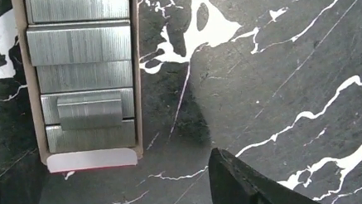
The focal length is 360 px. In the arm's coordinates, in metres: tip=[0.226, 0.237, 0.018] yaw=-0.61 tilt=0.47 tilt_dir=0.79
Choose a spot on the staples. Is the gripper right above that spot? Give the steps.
Staples: at (81, 69)
Spot straight below the gripper: (124, 156)
Error right in the picture ≈ -0.015 m
Error up in the picture ≈ 0.039 m
Picture right, in the arm's axes = (cos(yaw), sin(yaw)) = (cos(-0.61), sin(-0.61)) = (0.820, -0.573)
Picture up, in the arm's axes = (-sin(yaw), cos(yaw)) = (0.573, 0.820)
Move = error right × picture right + error up × picture up = -0.015 × (0.820, -0.573) + 0.039 × (0.573, 0.820) = (0.010, 0.041) m
Goal = tip + move = (0.226, 0.237) + (0.010, 0.041) = (0.236, 0.278) m
Distance to move = √(0.010² + 0.041²) = 0.042 m
Lined up (within 0.02 m)? 0.042 ≥ 0.02, so no
